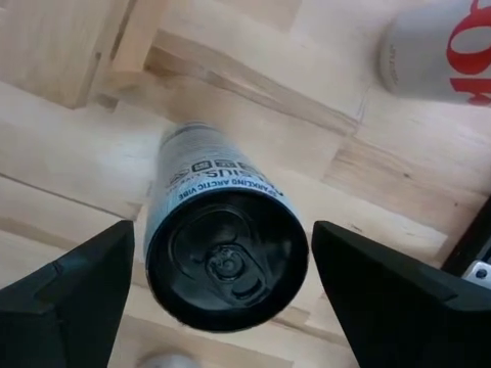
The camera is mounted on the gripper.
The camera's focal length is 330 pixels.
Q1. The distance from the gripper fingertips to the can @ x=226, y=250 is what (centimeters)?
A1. 0.5 centimeters.

